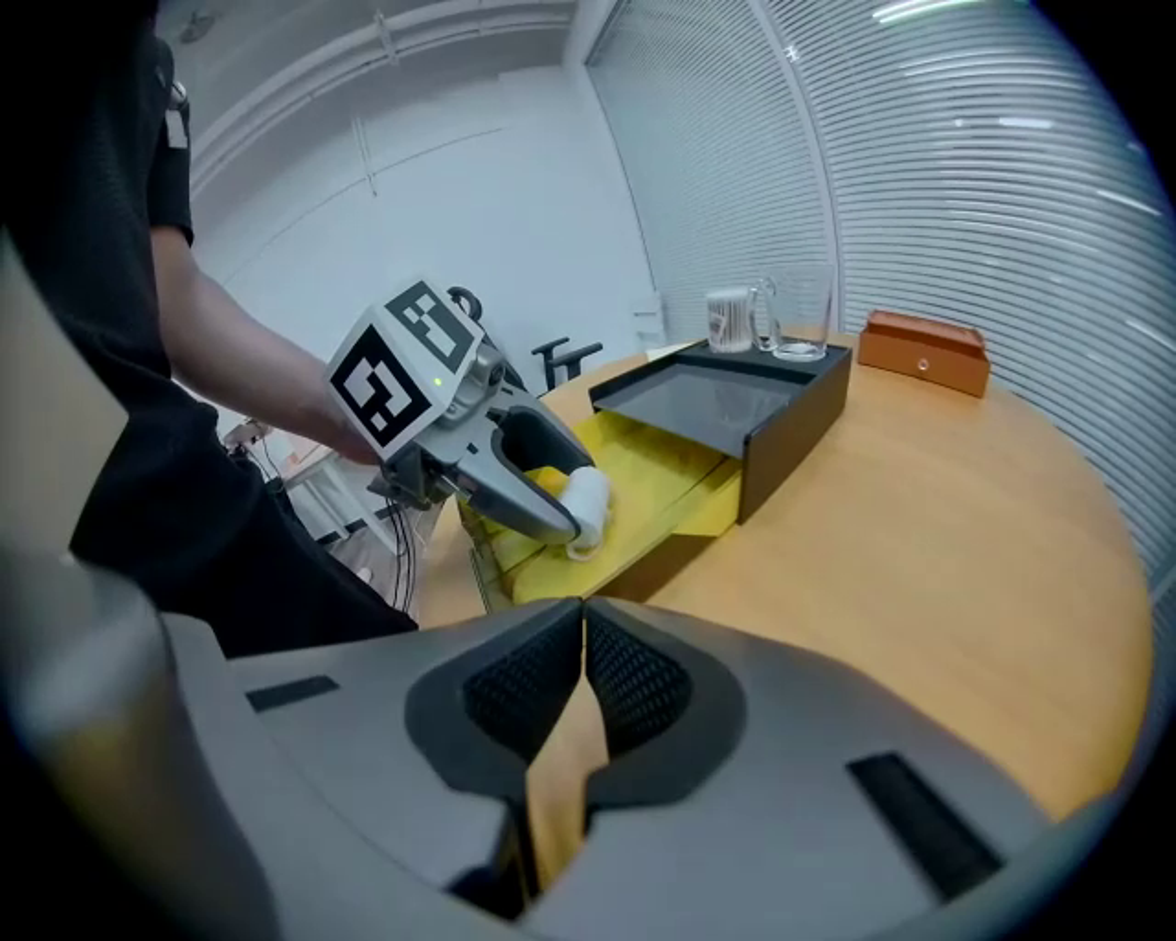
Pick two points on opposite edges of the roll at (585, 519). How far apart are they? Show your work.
Physical span ≈ 7.6 cm
Endpoints: (585, 467), (585, 559)
Span in the image = 559 - 467 = 92 px
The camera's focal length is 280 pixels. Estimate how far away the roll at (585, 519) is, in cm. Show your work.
Distance = focal length × physical span / span in the image = 280 × 7.6 / 92 = 23.1 cm
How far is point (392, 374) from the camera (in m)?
0.12
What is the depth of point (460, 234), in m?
1.22
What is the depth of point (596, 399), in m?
0.32
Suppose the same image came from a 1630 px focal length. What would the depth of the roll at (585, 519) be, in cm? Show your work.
Distance = focal length × physical span / span in the image = 1630 × 7.6 / 92 = 134.7 cm
